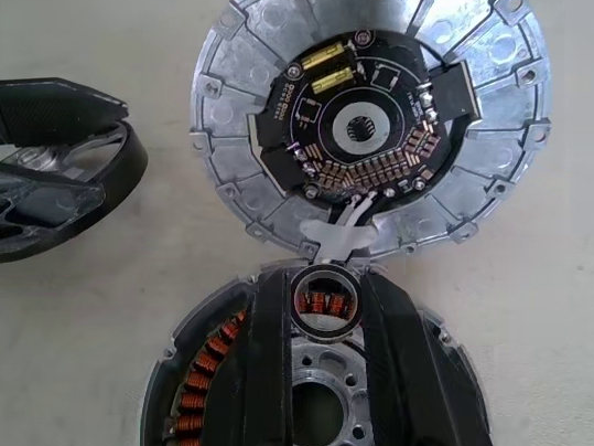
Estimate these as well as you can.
- I want to know how far the point at (x=527, y=275) is from the camera. [millimetres] A rough figure will do.
- About 143 mm.
- Tell me the distance from the viewpoint to the point at (x=207, y=374). [millimetres] A rough figure will do.
- The point at (x=207, y=374) sits about 114 mm away.
- How much is the distance from the point at (x=508, y=438) to the point at (x=527, y=275) in millimetres? A rough figure will do.
- That's roughly 53 mm.
- Are the camera and the point at (x=4, y=255) separated by more than 300 mm? Return a boolean.
- false
- What distance is the point at (x=508, y=438) from the camera at in millimetres? A rough figure will do.
- I'd say 114 mm.
- How distant is the point at (x=4, y=255) from the point at (x=363, y=137) in millimetres? A rough figure will do.
- That's roughly 101 mm.
- What is the depth value of the point at (x=326, y=8) in millimetres? A rough figure will do.
- Somewhere near 88 mm.
